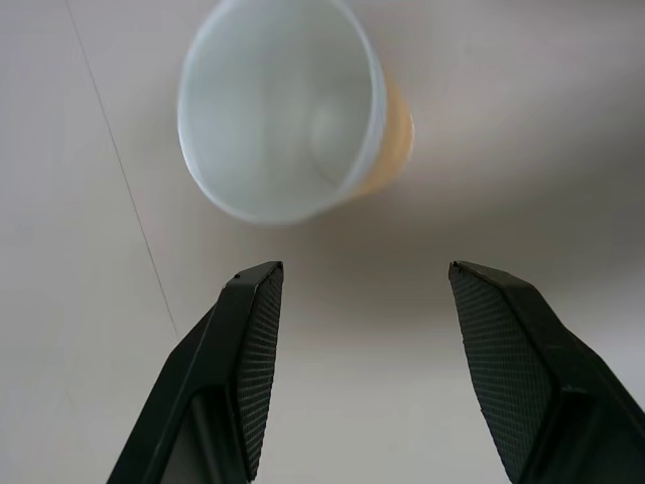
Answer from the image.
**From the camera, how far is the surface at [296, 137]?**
About 18.0 centimeters from the camera.

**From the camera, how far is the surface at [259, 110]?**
About 15.6 centimeters from the camera.

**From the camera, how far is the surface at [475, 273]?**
About 9.2 centimeters from the camera.

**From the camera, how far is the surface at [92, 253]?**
About 31.2 centimeters from the camera.

